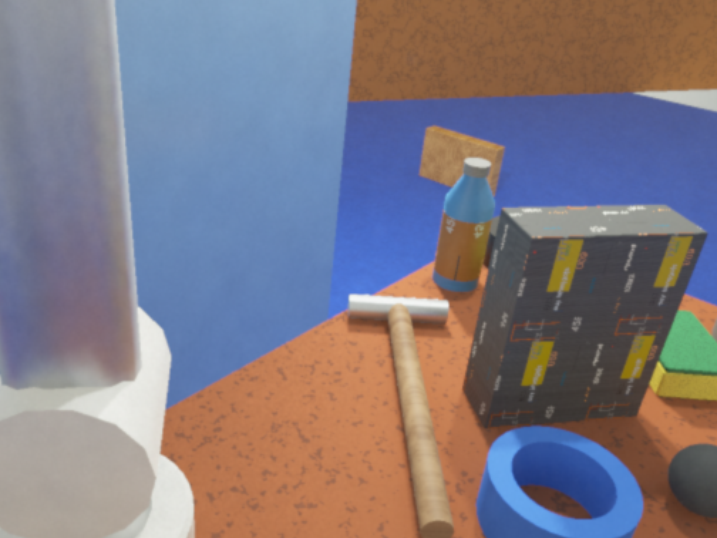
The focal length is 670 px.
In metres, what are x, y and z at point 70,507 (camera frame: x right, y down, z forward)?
(-0.165, 0.136, 0.373)

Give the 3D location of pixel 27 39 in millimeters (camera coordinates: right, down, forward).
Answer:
(-136, -95, 266)

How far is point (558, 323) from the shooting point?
580 mm

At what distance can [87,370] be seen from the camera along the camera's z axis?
35.4 centimetres

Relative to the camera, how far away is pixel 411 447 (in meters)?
0.565

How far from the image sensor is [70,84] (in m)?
0.284

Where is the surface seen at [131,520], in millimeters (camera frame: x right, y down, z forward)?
(-133, 148, 386)

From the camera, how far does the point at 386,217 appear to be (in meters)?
2.739

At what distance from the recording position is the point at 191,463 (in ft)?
1.796

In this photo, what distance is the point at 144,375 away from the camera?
0.403m

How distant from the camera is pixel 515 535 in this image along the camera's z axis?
48.9 centimetres

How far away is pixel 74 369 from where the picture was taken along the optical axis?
34.9 centimetres
